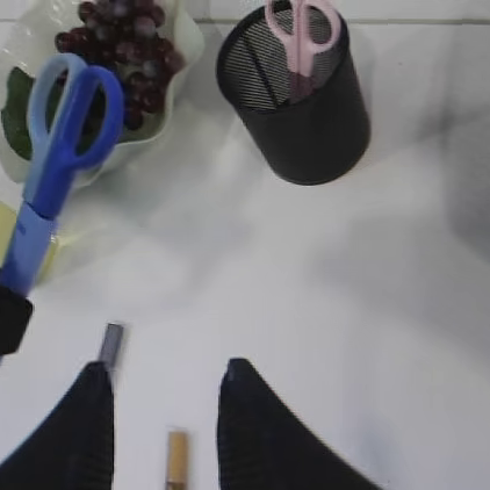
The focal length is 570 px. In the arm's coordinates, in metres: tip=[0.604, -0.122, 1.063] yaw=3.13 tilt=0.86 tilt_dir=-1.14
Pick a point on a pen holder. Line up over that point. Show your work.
Pen holder: at (312, 138)
Where the gripper would land: (351, 423)
Error right in the image ≈ 0.004 m
Error up in the image ≈ 0.173 m
Image right, in the arm's axes = (cos(yaw), sin(yaw)) = (cos(3.13), sin(3.13)) = (-1.000, 0.012)
Image up, in the arm's axes = (-sin(yaw), cos(yaw)) = (-0.012, -1.000)
Move = error right × image right + error up × image up = 0.004 × (-1.000, 0.012) + 0.173 × (-0.012, -1.000) = (-0.006, -0.173) m
Target = tip + move = (0.604, -0.122) + (-0.006, -0.173) = (0.598, -0.295) m
Distance to move = √((-0.006)² + (-0.173)²) = 0.173 m
Lined up already (within 0.02 m)? 0.173 ≥ 0.02, so no
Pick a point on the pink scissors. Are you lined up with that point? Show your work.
Pink scissors: at (302, 49)
Where the gripper would land: (351, 423)
Error right in the image ≈ 0.007 m, ignoring height (the point only appears left of the landing spot because of the viewpoint)
Error up in the image ≈ 0.224 m
Image right, in the arm's axes = (cos(yaw), sin(yaw)) = (cos(3.13), sin(3.13)) = (-1.000, 0.012)
Image up, in the arm's axes = (-sin(yaw), cos(yaw)) = (-0.012, -1.000)
Move = error right × image right + error up × image up = 0.007 × (-1.000, 0.012) + 0.224 × (-0.012, -1.000) = (-0.010, -0.224) m
Target = tip + move = (0.604, -0.122) + (-0.010, -0.224) = (0.594, -0.346) m
Distance to move = √((-0.010)² + (-0.224)²) = 0.224 m
Lined up (within 0.02 m)? 0.224 ≥ 0.02, so no
